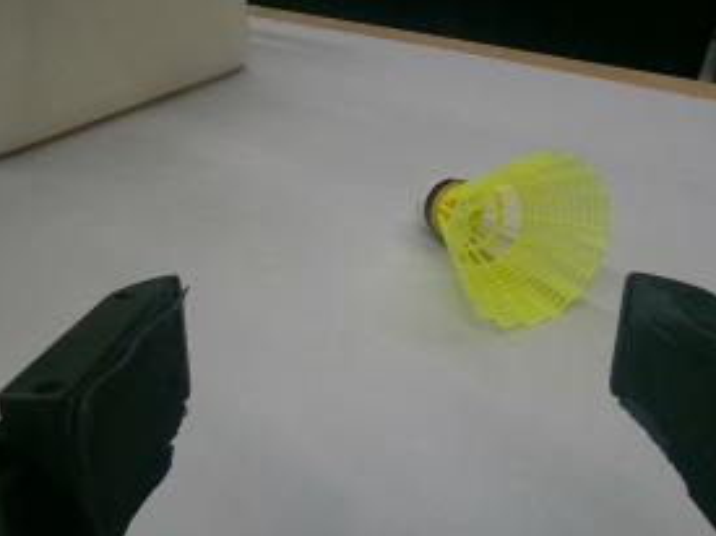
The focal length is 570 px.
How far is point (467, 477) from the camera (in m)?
0.162
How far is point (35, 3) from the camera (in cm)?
31.4
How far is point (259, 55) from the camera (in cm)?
49.2
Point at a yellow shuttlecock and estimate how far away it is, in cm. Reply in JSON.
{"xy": [516, 219], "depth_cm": 24.7}
